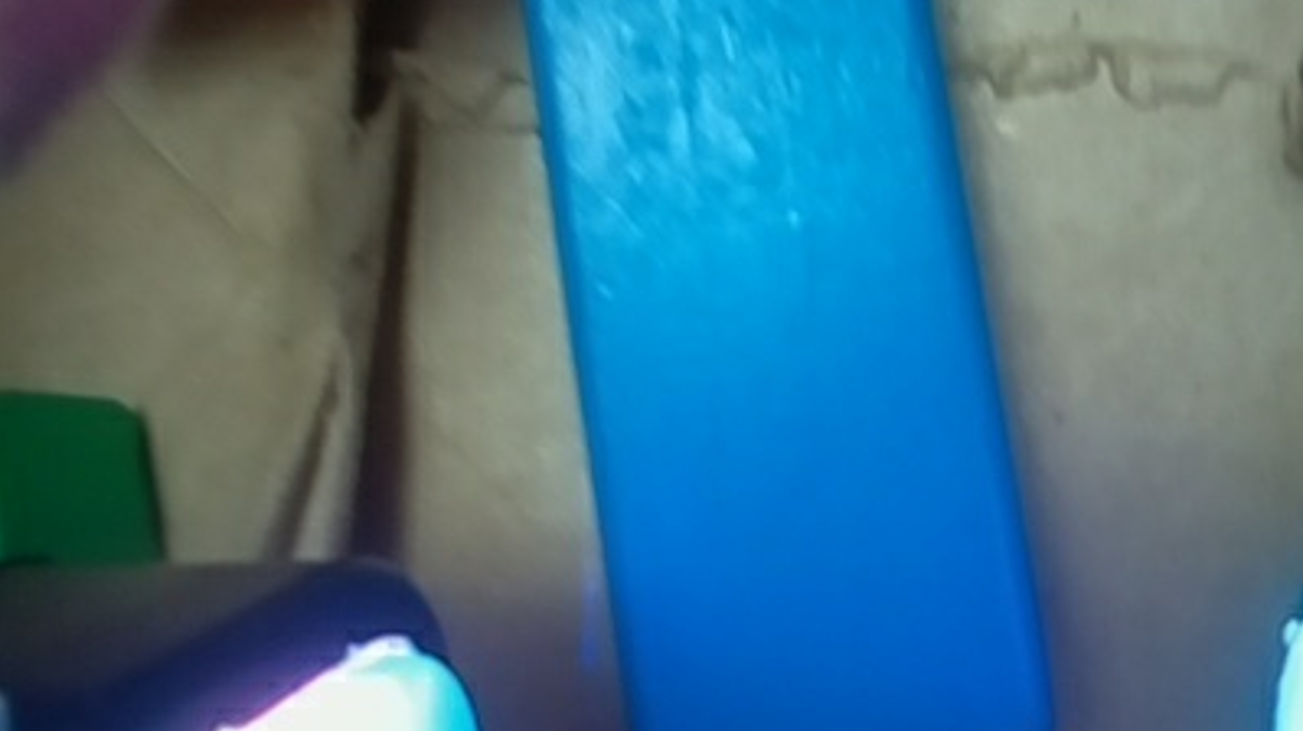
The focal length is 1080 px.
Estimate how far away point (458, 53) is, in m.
0.10
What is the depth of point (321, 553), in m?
0.09
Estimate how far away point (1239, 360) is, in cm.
8.4
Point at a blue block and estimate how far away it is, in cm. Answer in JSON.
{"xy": [821, 582], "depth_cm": 7.3}
